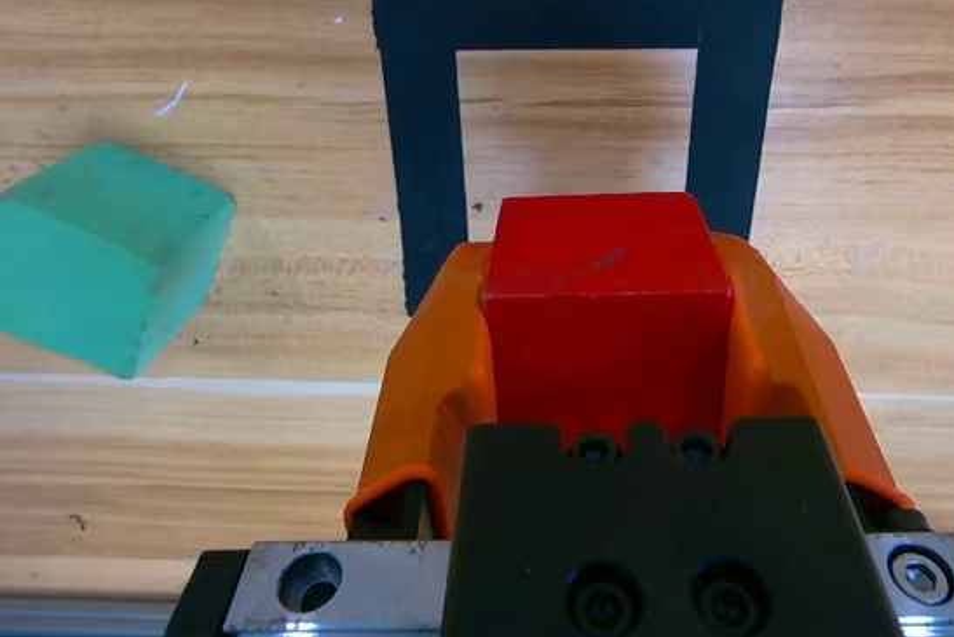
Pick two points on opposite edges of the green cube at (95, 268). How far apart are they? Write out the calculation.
True span ≈ 5.7 cm
Opposite edges: (62, 356), (139, 153)
Apparent span = √((139 - 62)² + (356 - 153)²) = 217 px
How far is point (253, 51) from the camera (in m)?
0.181
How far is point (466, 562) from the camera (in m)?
0.065
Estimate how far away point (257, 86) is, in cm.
18.5
